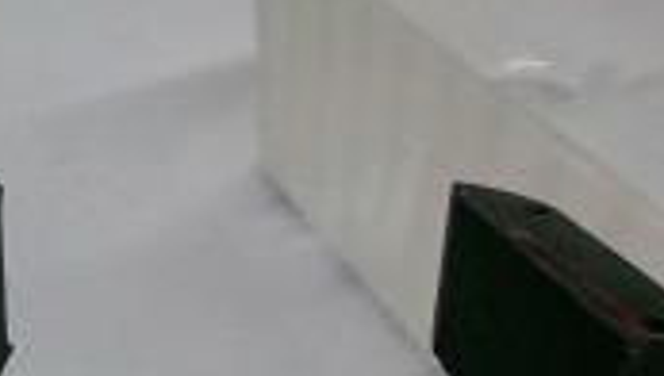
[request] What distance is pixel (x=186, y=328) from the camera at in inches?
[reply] 9.2
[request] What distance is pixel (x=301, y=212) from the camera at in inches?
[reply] 10.7
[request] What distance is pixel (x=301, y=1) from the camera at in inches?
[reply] 8.7
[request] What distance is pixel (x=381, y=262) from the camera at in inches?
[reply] 9.3
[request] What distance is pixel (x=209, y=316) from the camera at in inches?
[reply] 9.3
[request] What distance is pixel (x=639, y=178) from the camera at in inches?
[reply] 10.7
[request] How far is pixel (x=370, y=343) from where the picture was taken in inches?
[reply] 9.4
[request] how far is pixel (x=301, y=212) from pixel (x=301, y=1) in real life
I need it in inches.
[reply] 3.0
